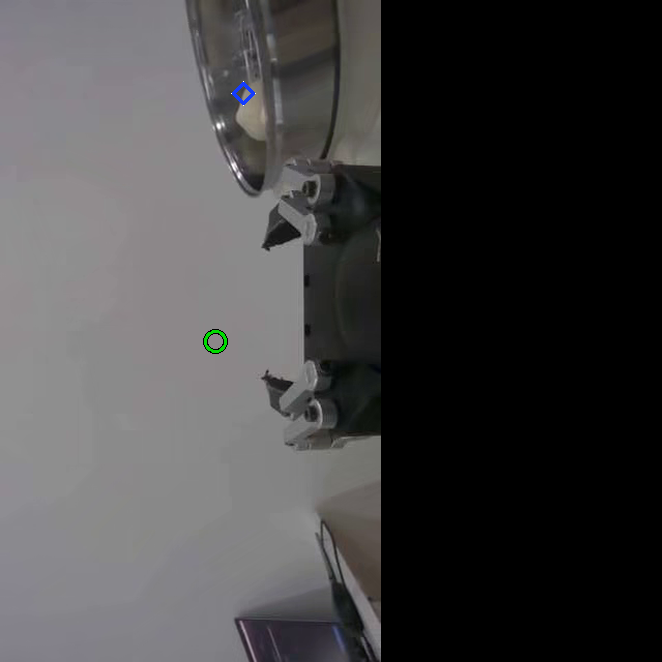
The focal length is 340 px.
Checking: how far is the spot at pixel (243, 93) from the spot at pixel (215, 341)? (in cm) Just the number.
43.4
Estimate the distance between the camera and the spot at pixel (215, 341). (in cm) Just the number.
71.8
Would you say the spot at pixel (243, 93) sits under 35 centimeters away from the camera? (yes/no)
no
